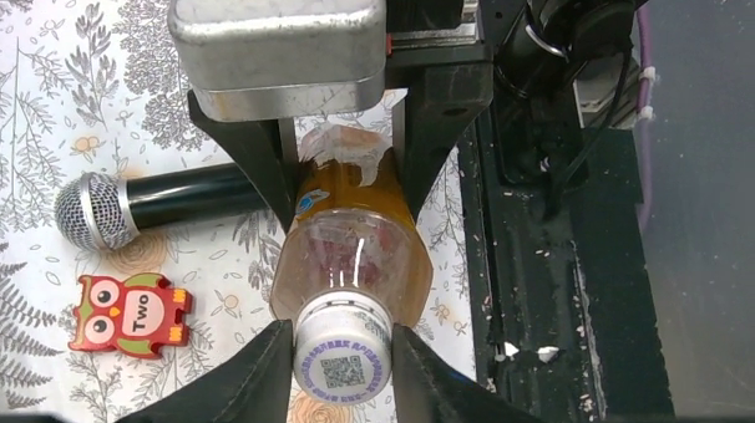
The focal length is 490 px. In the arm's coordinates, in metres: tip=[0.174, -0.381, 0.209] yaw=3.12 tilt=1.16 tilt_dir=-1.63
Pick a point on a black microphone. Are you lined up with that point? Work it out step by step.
Black microphone: at (102, 212)
Where the gripper would land if lowered straight down: (342, 334)
Error right in the image ≈ -0.136 m
Error up in the image ≈ 0.093 m
Image right, in the arm's axes = (cos(yaw), sin(yaw)) = (cos(3.12), sin(3.12)) = (-1.000, 0.022)
Image up, in the arm's axes = (-sin(yaw), cos(yaw)) = (-0.022, -1.000)
Move = error right × image right + error up × image up = -0.136 × (-1.000, 0.022) + 0.093 × (-0.022, -1.000) = (0.134, -0.096) m
Goal = tip + move = (0.174, -0.381) + (0.134, -0.096) = (0.308, -0.477) m
Length of the move = √(0.134² + (-0.096)²) = 0.165 m
Lined up (within 0.02 m)? 0.165 ≥ 0.02, so no
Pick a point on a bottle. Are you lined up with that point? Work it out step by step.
Bottle: at (354, 271)
Where the gripper would land if lowered straight down: (342, 334)
Error right in the image ≈ 0.004 m
Error up in the image ≈ 0.021 m
Image right, in the arm's axes = (cos(yaw), sin(yaw)) = (cos(3.12), sin(3.12)) = (-1.000, 0.022)
Image up, in the arm's axes = (-sin(yaw), cos(yaw)) = (-0.022, -1.000)
Move = error right × image right + error up × image up = 0.004 × (-1.000, 0.022) + 0.021 × (-0.022, -1.000) = (-0.004, -0.021) m
Goal = tip + move = (0.174, -0.381) + (-0.004, -0.021) = (0.170, -0.402) m
Length of the move = √((-0.004)² + (-0.021)²) = 0.021 m
Lined up (within 0.02 m)? 0.021 ≥ 0.02, so no
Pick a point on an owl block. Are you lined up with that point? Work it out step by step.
Owl block: at (133, 315)
Where the gripper would land if lowered straight down: (342, 334)
Error right in the image ≈ -0.120 m
Error up in the image ≈ 0.036 m
Image right, in the arm's axes = (cos(yaw), sin(yaw)) = (cos(3.12), sin(3.12)) = (-1.000, 0.022)
Image up, in the arm's axes = (-sin(yaw), cos(yaw)) = (-0.022, -1.000)
Move = error right × image right + error up × image up = -0.120 × (-1.000, 0.022) + 0.036 × (-0.022, -1.000) = (0.119, -0.039) m
Goal = tip + move = (0.174, -0.381) + (0.119, -0.039) = (0.293, -0.420) m
Length of the move = √(0.119² + (-0.039)²) = 0.125 m
Lined up (within 0.02 m)? 0.125 ≥ 0.02, so no
